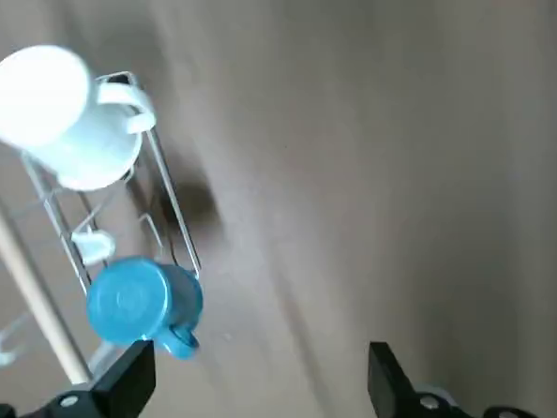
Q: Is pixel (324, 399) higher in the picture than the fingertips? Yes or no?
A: No.
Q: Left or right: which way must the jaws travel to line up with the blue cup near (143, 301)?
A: left
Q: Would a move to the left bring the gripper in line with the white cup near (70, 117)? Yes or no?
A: Yes.
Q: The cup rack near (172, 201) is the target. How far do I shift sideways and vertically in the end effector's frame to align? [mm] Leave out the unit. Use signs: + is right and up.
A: [-117, 50]
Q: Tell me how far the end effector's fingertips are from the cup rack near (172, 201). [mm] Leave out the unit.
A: 279
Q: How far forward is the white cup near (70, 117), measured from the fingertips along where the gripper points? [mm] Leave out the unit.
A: 67
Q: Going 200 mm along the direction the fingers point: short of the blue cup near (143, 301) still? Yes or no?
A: No.
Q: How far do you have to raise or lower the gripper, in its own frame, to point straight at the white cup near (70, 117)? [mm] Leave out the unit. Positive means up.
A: 109
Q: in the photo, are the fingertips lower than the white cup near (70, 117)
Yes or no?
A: Yes.
